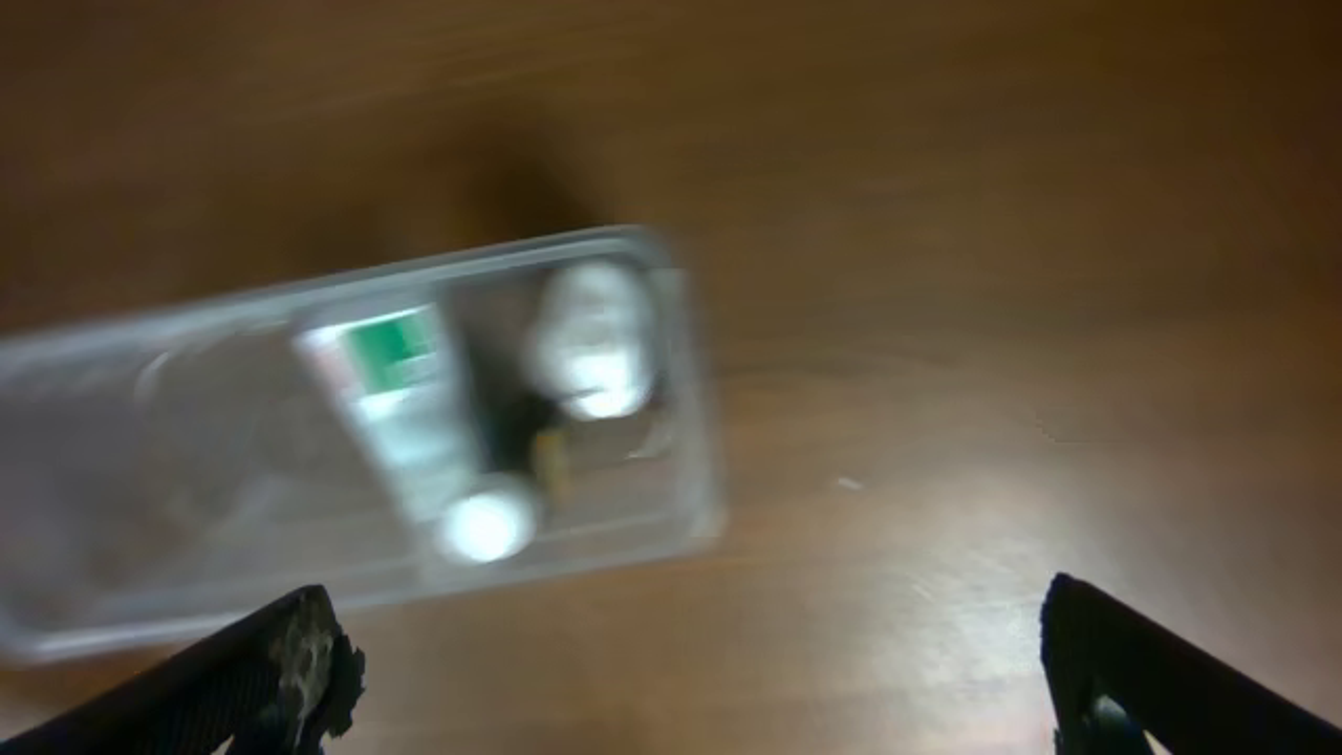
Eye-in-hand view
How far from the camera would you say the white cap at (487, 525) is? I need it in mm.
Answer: 259mm.
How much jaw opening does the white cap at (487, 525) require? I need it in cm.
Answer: 2.7cm.
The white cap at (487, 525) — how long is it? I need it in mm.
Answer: 42mm.
